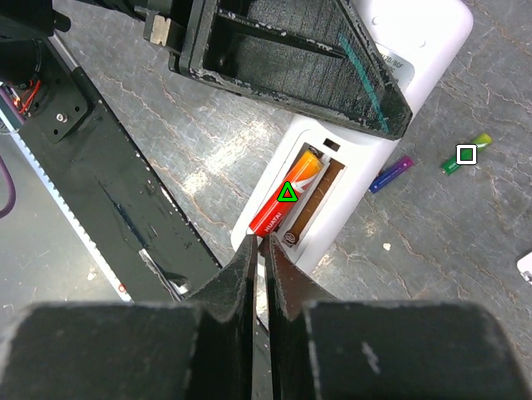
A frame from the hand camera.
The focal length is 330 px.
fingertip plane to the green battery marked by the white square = 118 millimetres
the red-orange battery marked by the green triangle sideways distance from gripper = 12 millimetres right
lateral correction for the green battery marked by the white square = right
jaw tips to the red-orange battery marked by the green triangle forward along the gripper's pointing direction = 11 millimetres
